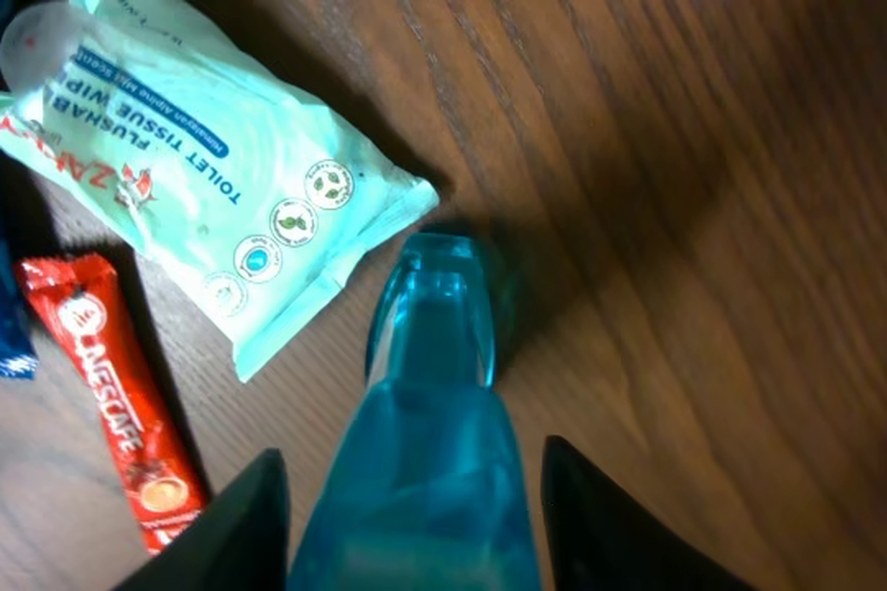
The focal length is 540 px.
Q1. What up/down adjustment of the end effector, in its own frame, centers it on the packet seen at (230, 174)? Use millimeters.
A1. 38 millimeters up

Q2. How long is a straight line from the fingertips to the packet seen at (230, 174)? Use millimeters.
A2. 105 millimeters

